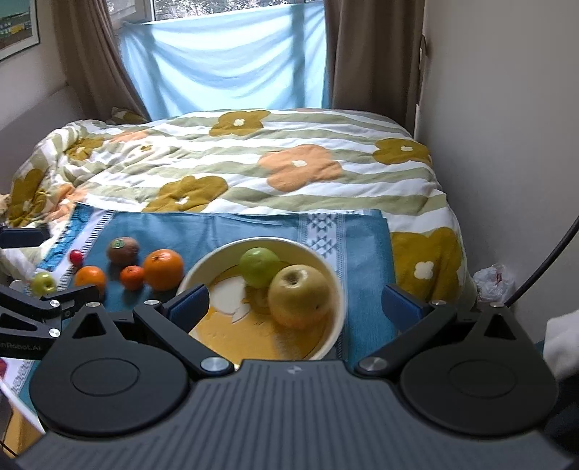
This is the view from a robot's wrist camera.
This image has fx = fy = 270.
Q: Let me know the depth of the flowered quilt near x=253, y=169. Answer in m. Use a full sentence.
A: The depth of the flowered quilt near x=253, y=169 is 0.912 metres.
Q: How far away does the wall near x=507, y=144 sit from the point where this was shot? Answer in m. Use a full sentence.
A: The wall near x=507, y=144 has a depth from the camera of 0.605 metres.
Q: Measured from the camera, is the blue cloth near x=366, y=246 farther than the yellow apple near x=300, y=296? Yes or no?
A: Yes.
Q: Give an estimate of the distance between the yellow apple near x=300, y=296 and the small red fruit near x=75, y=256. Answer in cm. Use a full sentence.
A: The yellow apple near x=300, y=296 and the small red fruit near x=75, y=256 sit about 41.7 centimetres from each other.
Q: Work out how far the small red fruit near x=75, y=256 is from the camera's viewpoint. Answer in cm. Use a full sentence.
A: Seen from the camera, the small red fruit near x=75, y=256 lies at a depth of 37.3 centimetres.
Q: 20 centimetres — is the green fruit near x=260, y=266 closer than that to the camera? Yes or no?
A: No.
